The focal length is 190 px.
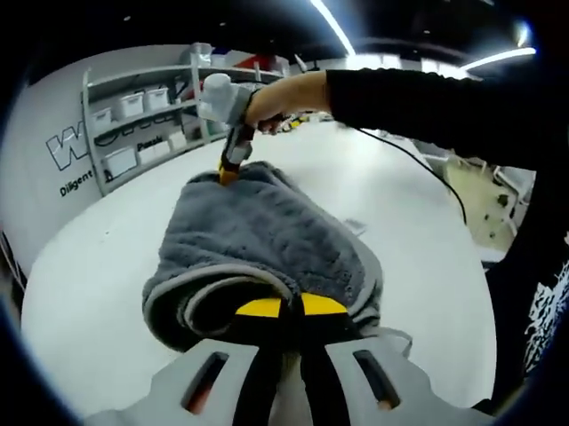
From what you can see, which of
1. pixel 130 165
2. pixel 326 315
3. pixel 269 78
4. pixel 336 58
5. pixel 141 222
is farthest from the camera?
pixel 336 58

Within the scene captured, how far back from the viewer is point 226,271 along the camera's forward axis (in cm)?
10.3

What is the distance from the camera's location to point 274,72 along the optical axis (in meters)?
3.442

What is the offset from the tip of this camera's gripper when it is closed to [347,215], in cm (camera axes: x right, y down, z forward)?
(7.6, -4.7, 10.0)

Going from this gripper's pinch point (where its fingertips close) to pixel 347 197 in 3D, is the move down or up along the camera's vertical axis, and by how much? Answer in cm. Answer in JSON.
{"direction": "up", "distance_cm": 7.2}

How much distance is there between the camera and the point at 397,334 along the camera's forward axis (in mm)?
90

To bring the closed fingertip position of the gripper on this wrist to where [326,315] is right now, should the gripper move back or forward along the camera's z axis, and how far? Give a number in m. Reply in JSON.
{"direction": "back", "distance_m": 0.042}

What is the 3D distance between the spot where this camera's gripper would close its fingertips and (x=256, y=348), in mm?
67

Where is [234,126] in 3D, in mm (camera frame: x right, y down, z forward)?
(-78, -127, 250)

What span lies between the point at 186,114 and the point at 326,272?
3265 millimetres

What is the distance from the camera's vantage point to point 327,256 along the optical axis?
145 millimetres

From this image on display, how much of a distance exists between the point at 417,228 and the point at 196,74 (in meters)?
2.791

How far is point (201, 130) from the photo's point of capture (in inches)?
87.04

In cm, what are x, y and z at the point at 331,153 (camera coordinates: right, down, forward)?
(11.7, -15.7, 48.1)

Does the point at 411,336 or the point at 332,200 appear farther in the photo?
the point at 332,200

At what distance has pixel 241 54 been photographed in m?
3.169

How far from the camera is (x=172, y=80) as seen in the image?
1.936m

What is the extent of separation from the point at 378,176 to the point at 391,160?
0.442ft

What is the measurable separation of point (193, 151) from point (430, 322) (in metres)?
1.210

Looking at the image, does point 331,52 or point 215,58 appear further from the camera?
point 331,52

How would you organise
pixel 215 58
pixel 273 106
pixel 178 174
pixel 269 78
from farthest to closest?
pixel 269 78
pixel 215 58
pixel 178 174
pixel 273 106

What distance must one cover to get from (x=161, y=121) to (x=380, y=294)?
3132mm

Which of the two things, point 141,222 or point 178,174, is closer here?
point 141,222

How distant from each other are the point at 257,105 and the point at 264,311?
244 mm

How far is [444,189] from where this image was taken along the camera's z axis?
0.249m

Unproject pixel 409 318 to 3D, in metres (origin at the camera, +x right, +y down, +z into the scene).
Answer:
(0.088, 0.077, 0.099)

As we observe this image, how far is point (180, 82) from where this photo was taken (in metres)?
2.139
